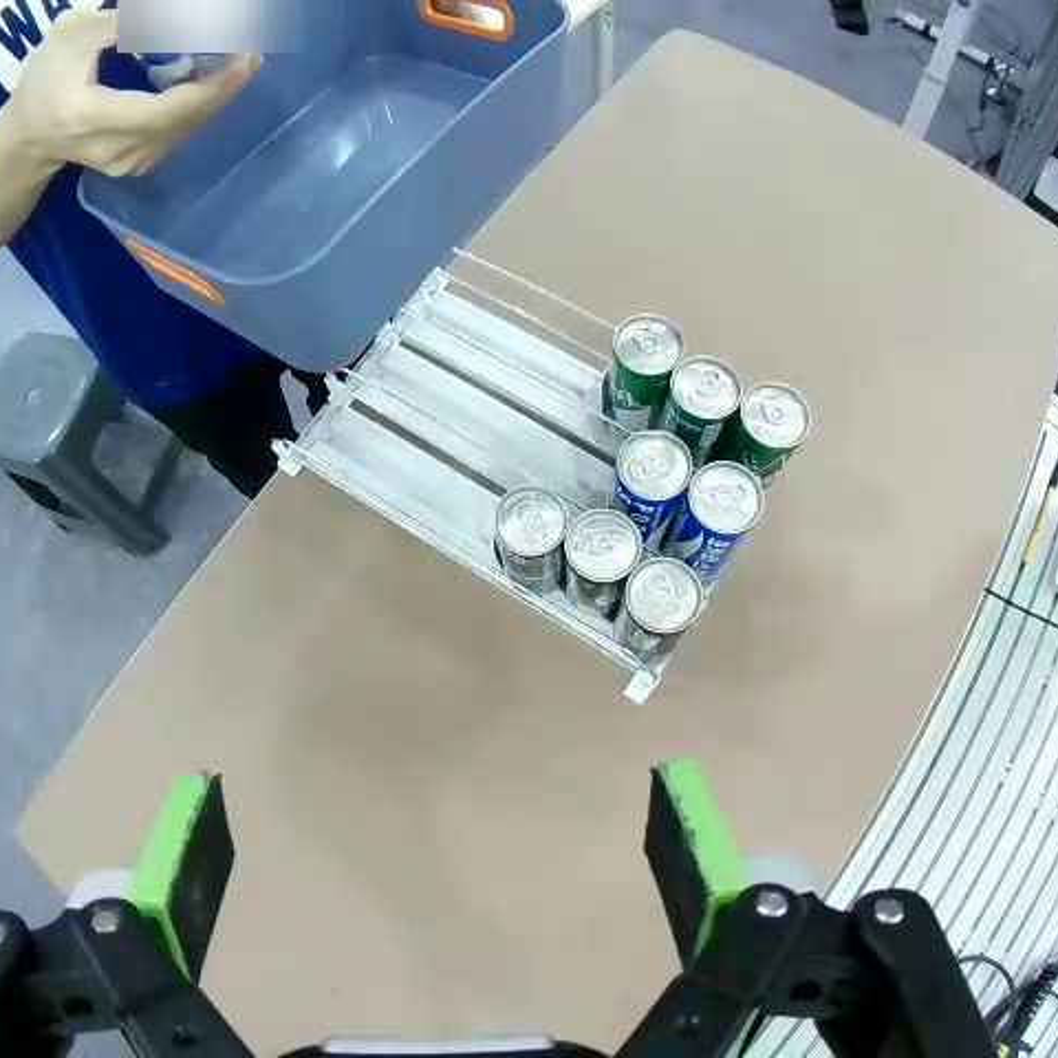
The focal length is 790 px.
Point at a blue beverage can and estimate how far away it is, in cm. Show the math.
Position in the image: (653, 461)
Opposite edges: (615, 477), (683, 495)
Span in the image = sqrt((683 - 615)^2 + (495 - 477)^2) = 70 px
Real span: about 4.7 cm
Depth = focal length * real span / span in the image = 790 * 4.7 / 70 = 53.0 cm
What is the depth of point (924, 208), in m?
0.714
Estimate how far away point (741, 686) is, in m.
0.601
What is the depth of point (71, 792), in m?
0.644
